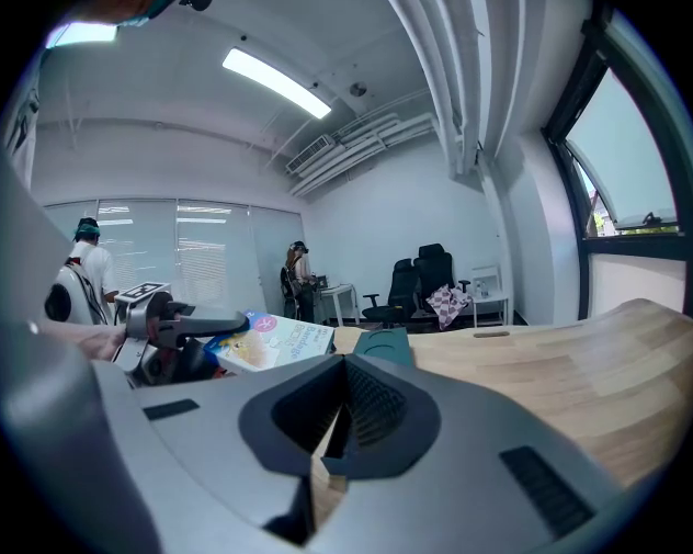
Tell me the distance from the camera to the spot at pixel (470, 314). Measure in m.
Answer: 1.98 meters.
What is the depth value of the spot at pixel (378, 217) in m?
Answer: 2.63 meters.
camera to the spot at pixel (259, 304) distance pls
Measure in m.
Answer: 2.51 meters.
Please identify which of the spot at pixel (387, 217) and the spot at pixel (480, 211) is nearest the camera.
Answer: The spot at pixel (480, 211).
